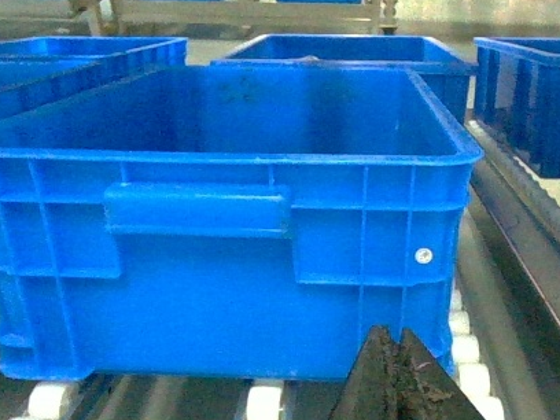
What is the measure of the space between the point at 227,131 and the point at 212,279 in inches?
16.71

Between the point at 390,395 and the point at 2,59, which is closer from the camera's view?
the point at 390,395

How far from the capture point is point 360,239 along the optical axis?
31.9cm

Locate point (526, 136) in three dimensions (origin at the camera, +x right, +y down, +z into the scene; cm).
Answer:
(38.6, -11.6, 83.2)

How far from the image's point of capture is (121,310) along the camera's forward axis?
1.183 ft

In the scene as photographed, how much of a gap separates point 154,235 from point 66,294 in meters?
0.077

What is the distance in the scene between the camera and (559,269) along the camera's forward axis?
1.588 feet

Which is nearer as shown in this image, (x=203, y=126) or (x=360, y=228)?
(x=360, y=228)

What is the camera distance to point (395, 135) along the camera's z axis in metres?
0.702

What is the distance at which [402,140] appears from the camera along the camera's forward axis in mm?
658

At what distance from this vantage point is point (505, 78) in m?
0.924

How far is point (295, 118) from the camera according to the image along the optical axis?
721 mm

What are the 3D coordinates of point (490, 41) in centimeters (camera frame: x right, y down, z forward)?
(38.3, -30.7, 97.5)

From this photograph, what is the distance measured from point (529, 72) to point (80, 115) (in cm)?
62.8

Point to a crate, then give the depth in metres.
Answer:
(202, 227), 0.312 metres

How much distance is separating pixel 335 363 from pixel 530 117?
608 mm

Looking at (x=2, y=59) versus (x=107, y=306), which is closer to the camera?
(x=107, y=306)

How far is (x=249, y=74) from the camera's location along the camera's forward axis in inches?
27.95
